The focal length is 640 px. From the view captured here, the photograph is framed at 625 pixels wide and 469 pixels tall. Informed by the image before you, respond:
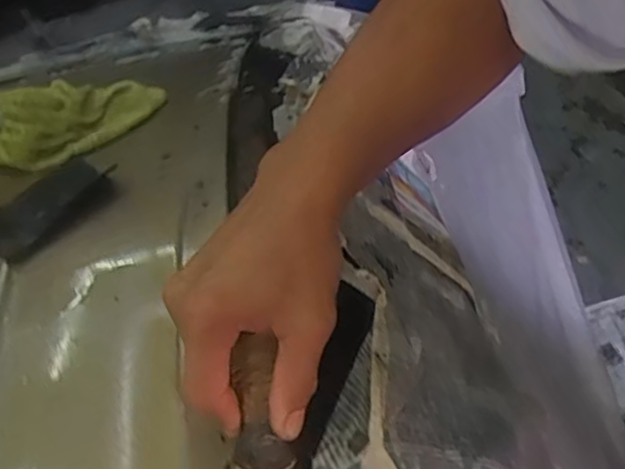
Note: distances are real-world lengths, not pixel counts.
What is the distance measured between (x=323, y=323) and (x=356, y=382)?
6.5 cm

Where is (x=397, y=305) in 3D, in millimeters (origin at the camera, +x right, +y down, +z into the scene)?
(62, 51, 457)

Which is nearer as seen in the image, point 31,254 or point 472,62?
point 472,62

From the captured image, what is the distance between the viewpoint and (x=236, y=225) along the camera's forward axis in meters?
0.347

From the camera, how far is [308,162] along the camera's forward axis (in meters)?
0.349

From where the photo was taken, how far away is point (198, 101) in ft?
2.288

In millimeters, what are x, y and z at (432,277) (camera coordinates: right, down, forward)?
(111, 39, 578)

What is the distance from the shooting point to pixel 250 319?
0.328 m

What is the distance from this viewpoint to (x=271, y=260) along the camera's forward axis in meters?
0.330

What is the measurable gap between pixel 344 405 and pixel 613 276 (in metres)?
2.186

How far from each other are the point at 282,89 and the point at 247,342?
1.247ft

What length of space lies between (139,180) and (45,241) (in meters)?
0.090

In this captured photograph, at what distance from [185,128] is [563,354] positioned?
588 mm

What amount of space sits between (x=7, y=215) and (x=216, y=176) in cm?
16.8

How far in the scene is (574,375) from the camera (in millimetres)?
839

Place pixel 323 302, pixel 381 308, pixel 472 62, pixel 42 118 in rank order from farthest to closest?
pixel 42 118
pixel 381 308
pixel 472 62
pixel 323 302

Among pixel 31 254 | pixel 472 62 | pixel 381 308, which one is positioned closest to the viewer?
pixel 472 62

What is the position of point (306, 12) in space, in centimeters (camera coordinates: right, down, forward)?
(-0.8, -33.5, 96.8)

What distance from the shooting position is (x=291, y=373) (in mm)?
337

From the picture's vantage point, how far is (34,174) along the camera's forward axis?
2.076ft

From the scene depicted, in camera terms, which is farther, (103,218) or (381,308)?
(103,218)

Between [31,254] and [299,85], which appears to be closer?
[31,254]

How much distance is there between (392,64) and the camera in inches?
14.37
